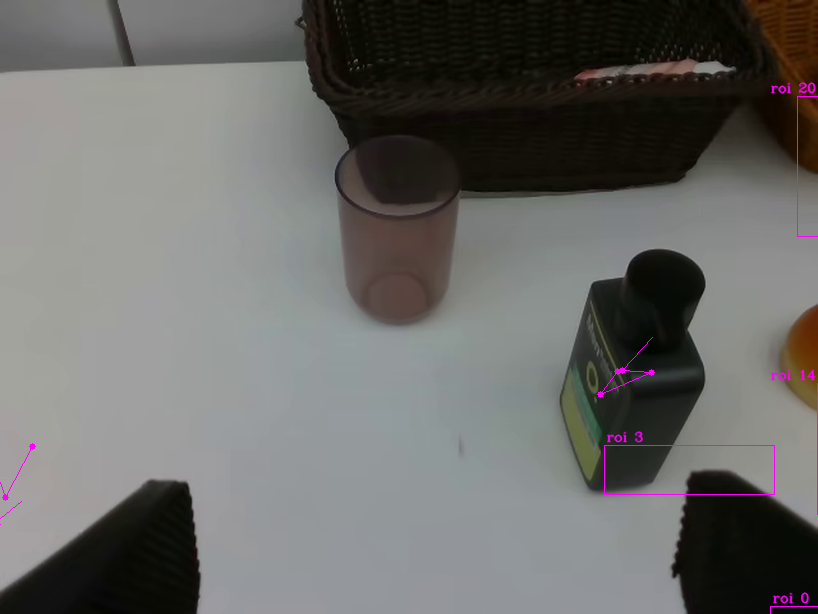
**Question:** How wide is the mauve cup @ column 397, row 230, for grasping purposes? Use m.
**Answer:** About 0.064 m, judging by the image.

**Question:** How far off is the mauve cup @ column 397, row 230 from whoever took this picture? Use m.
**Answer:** I'd estimate 0.404 m.

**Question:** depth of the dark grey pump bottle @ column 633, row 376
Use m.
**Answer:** About 0.332 m.

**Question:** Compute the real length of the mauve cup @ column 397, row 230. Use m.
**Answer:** Around 0.110 m long.

